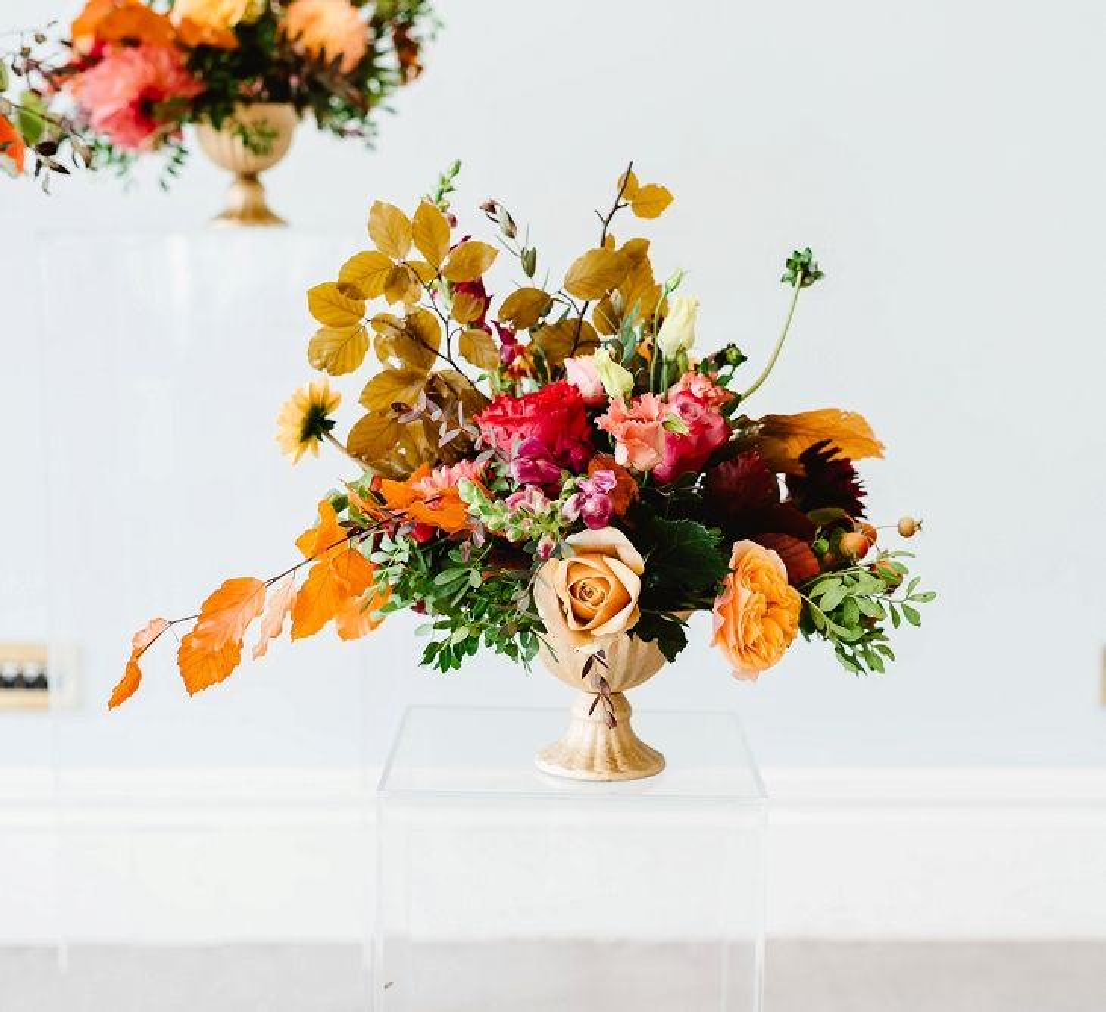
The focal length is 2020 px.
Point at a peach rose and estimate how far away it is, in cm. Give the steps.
Position in the image: (755, 611)
Endpoints: (750, 677), (759, 546)
Size in the image = √((759 - 750)² + (677 - 546)²) = 131 px
Physical size ≈ 8.4 cm
Depth = focal length · physical size / size in the image = 2020 · 8.4 / 131 = 129.5 cm
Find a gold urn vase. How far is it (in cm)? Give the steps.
Position in the image: (602, 712)
Endpoints: (596, 779), (615, 638)
Size in the image = √((615 - 596)² + (779 - 638)²) = 142 px
Physical size ≈ 10.0 cm
Depth = focal length · physical size / size in the image = 2020 · 10.0 / 142 = 142.3 cm
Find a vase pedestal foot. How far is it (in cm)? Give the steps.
Position in the image: (600, 746)
Endpoints: (543, 749), (664, 758)
Size in the image = √((664 - 543)² + (758 - 749)²) = 121 px
Physical size ≈ 8.6 cm
Depth = focal length · physical size / size in the image = 2020 · 8.6 / 121 = 143.6 cm
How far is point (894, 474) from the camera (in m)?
1.85
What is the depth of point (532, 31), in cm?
179.5
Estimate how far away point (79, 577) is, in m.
1.56
